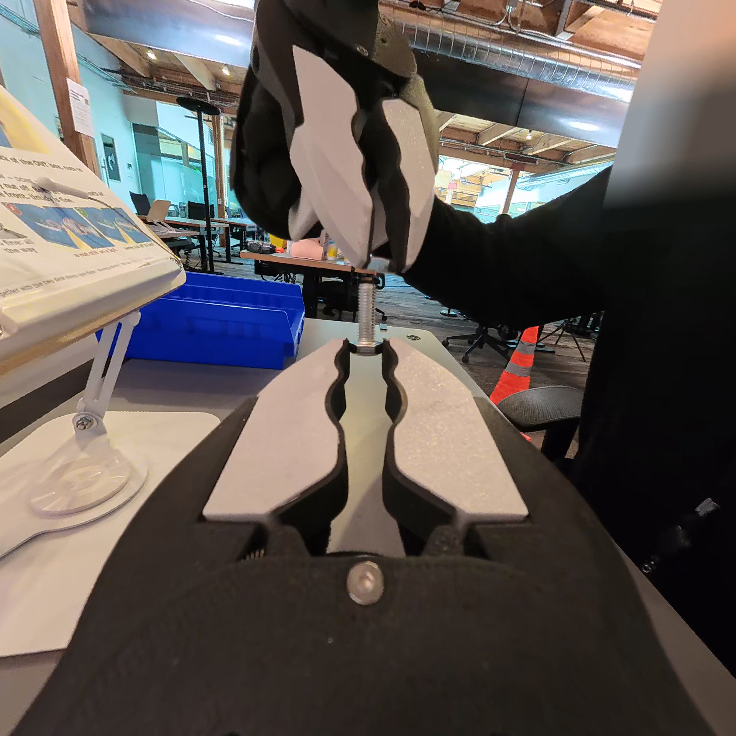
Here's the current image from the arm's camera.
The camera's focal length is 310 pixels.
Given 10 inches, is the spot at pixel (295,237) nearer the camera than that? yep
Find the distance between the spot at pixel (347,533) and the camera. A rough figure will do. 10 inches
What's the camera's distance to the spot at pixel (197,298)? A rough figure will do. 25 inches
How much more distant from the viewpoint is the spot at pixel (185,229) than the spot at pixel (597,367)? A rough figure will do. 128 inches
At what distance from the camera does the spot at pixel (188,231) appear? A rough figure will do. 129 inches
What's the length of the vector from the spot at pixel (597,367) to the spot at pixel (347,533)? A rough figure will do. 13 inches
